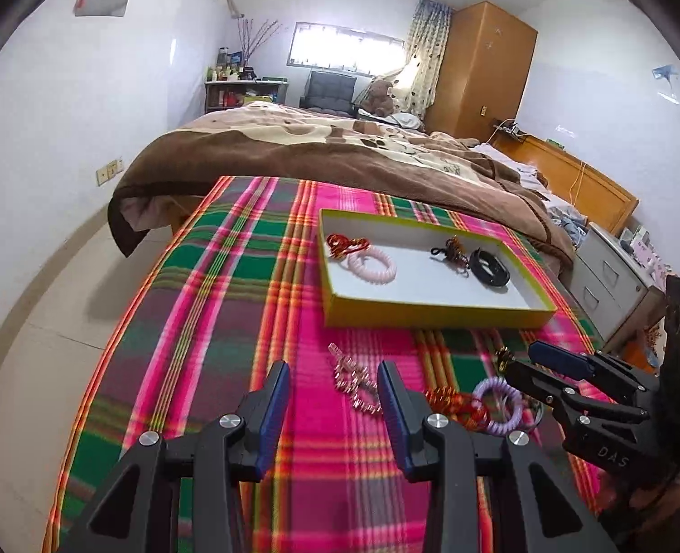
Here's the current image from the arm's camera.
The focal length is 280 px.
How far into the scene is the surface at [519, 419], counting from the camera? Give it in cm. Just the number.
17
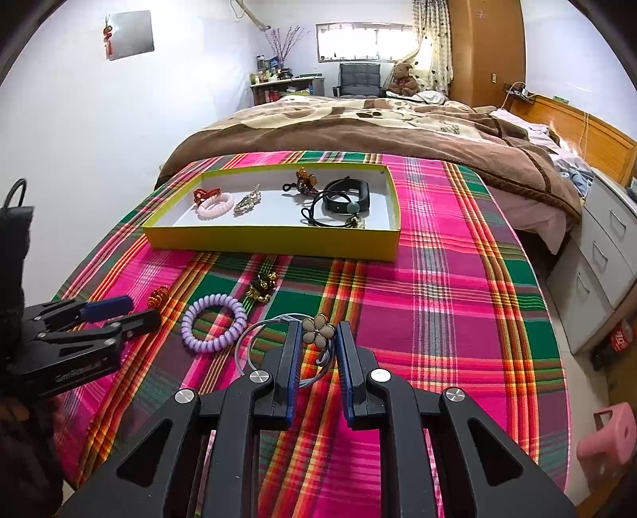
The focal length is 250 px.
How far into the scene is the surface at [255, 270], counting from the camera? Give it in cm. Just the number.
21
